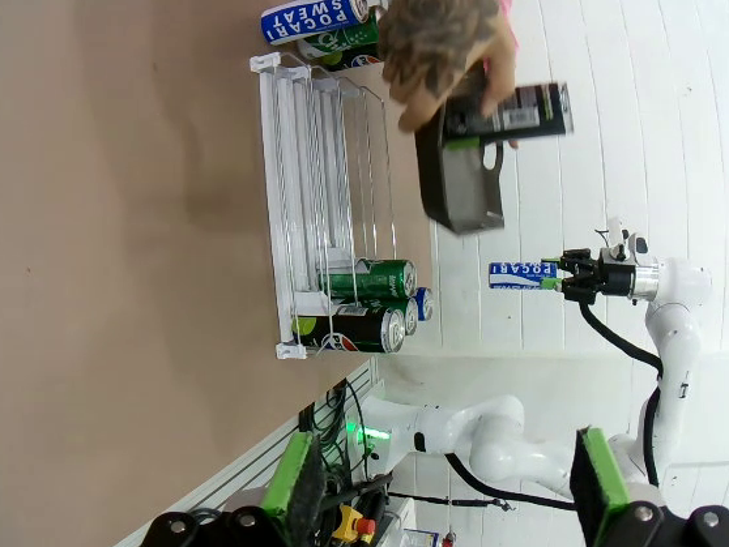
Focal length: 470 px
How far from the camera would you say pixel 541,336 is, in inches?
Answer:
78.8 inches.
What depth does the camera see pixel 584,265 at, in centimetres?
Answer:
83.2 centimetres.
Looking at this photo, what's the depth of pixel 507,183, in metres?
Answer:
1.985 metres.
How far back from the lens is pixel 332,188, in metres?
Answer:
0.714 metres.
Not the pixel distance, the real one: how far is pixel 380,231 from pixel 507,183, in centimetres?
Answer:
127.9 centimetres.
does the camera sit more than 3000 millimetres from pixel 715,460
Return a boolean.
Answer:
False
